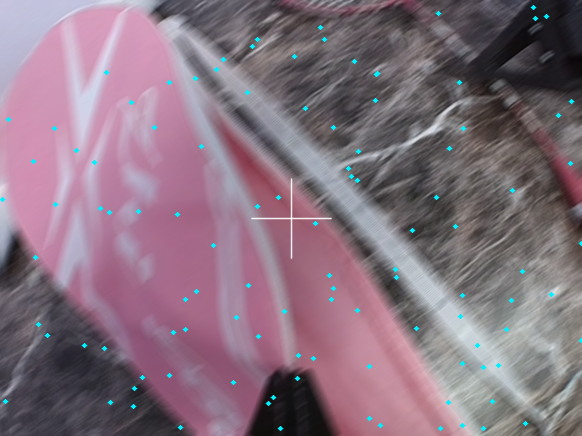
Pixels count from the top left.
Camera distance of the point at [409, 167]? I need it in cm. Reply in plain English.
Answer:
The point at [409, 167] has a depth from the camera of 21.4 centimetres.
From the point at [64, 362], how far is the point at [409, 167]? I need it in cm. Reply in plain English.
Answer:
The vector from the point at [64, 362] to the point at [409, 167] has a length of 34.4 centimetres.
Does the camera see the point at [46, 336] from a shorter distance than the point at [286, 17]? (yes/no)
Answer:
yes
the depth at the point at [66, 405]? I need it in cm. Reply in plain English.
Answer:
In this image, the depth of the point at [66, 405] is roughly 20.8 centimetres.
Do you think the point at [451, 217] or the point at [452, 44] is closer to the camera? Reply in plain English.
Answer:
Out of the point at [451, 217] and the point at [452, 44], closest to the camera is the point at [451, 217].
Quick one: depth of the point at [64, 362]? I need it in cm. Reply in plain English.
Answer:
The point at [64, 362] has a depth from the camera of 22.0 centimetres.
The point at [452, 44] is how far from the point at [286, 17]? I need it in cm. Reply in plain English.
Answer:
The distance from the point at [286, 17] to the point at [452, 44] is 17.0 centimetres.
